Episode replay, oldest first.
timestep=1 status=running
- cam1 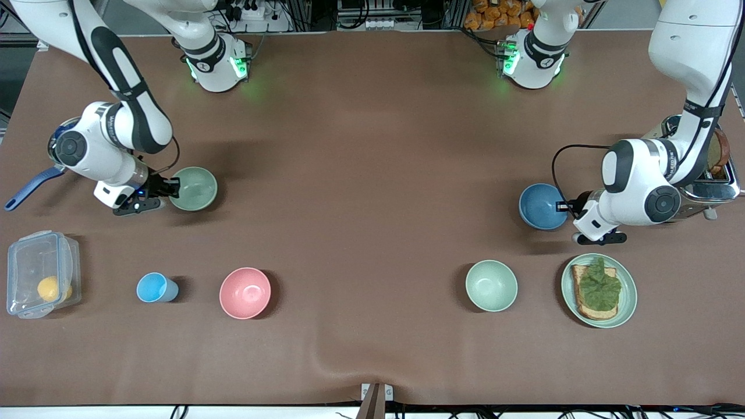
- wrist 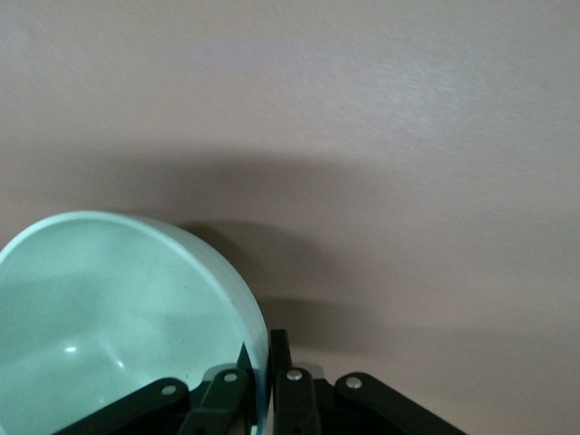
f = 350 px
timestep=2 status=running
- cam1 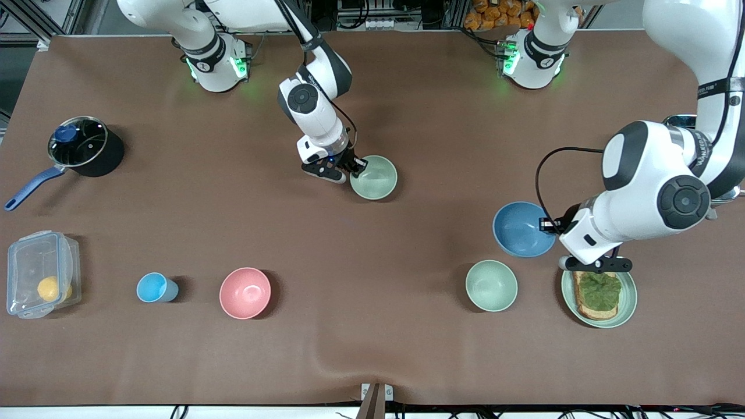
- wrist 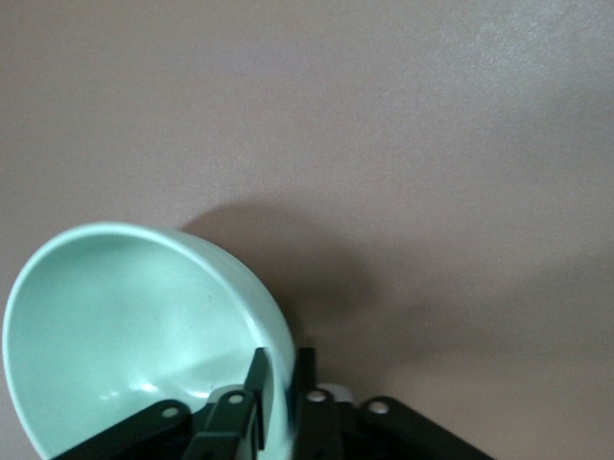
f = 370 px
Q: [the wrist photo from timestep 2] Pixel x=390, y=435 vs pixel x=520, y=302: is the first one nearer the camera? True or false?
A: true
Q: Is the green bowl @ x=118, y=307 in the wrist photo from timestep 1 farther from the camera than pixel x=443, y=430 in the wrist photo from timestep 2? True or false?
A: true
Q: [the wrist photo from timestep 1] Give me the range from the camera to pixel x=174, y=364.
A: roughly 18.9 centimetres
